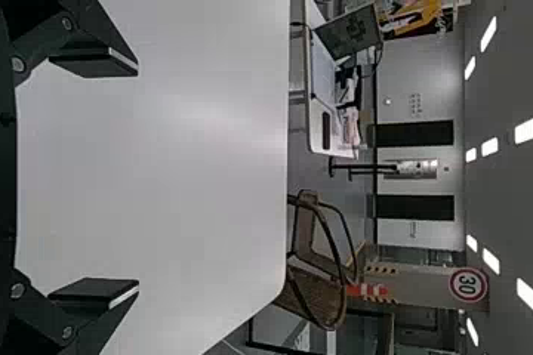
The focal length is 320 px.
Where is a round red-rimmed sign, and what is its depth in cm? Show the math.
Pixel: (467, 280)
Endpoints: (468, 268), (468, 302)
Size in the image = 302 - 268 = 34 px
True size ≈ 44.8 cm
Distance = focal length · true size / size in the image = 320 · 44.8 / 34 = 421.6 cm
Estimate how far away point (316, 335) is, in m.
3.90
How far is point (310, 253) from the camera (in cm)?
198.8
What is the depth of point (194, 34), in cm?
36.8
